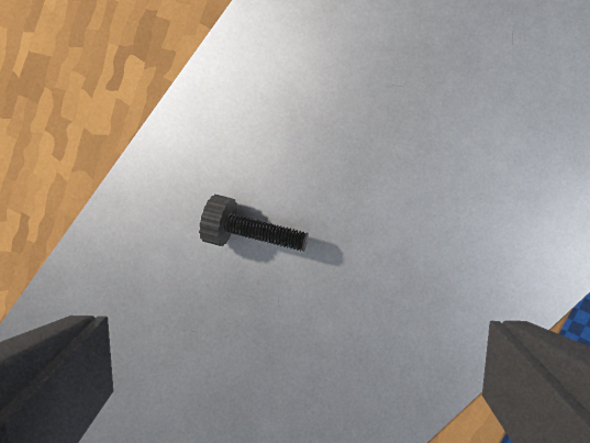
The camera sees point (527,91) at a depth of 9 inches.
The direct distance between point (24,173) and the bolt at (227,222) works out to 6 inches.
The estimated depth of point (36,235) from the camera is 12 inches.
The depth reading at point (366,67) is 10 inches.
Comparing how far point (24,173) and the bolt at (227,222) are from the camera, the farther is point (24,173).
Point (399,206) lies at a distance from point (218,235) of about 4 inches.
